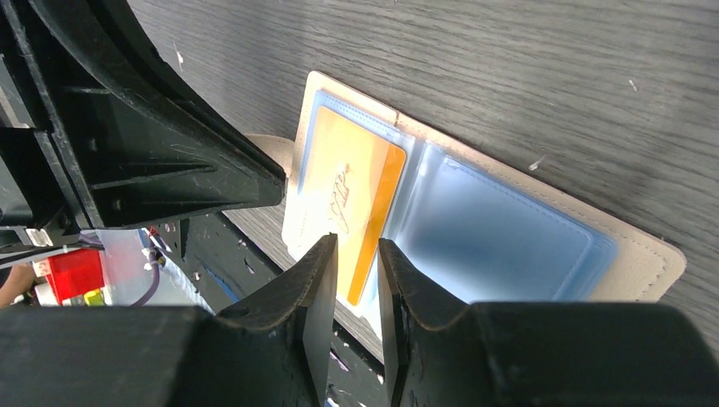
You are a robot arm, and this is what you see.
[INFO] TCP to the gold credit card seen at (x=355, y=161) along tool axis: 38 millimetres
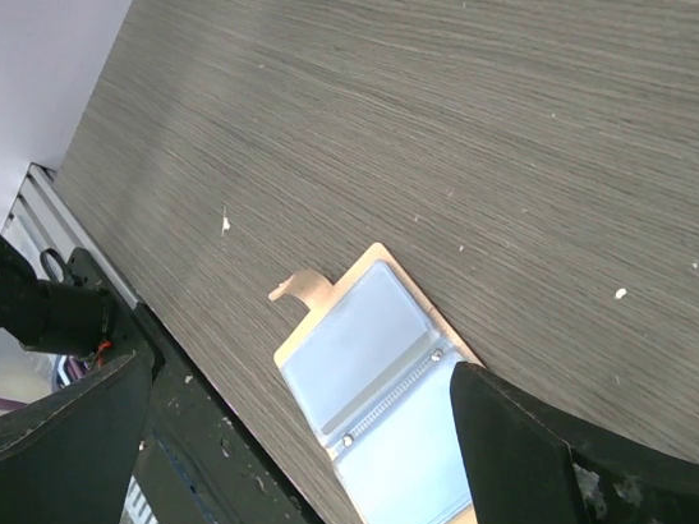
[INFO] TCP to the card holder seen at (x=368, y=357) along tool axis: 93 millimetres
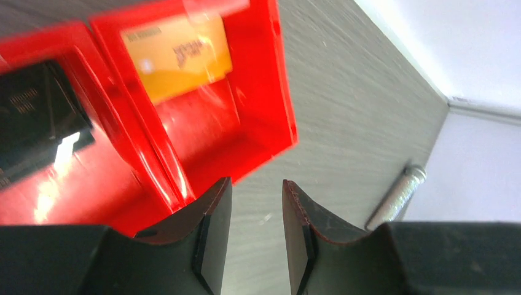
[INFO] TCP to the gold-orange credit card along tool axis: 114 millimetres
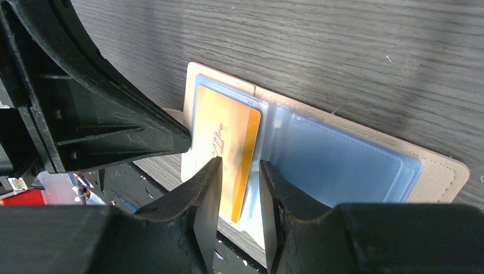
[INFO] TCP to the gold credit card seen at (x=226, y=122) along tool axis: 27 millimetres
